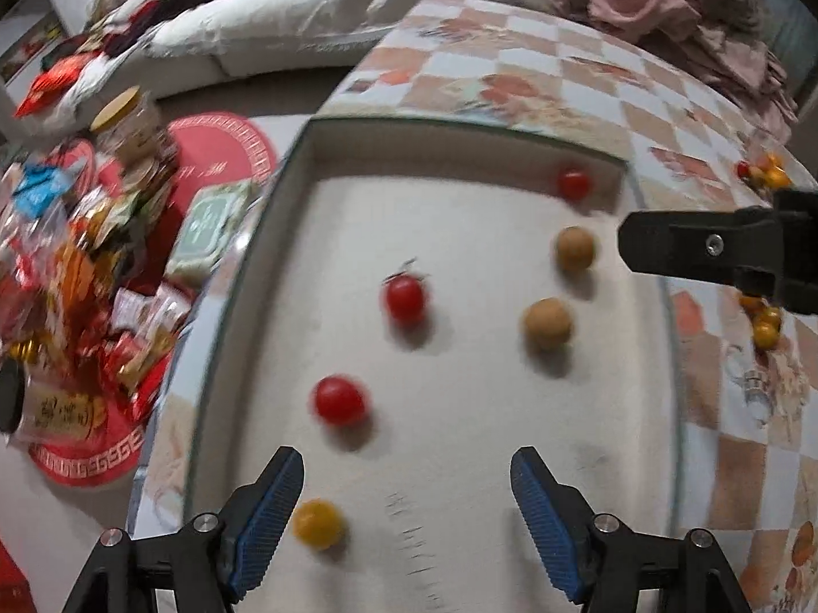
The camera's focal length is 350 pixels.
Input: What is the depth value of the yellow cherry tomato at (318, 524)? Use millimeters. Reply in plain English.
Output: 128mm or so.
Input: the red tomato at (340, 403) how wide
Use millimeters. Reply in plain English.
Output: Best guess: 22mm.
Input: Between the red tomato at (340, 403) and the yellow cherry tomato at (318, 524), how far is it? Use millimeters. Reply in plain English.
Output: They're about 51mm apart.
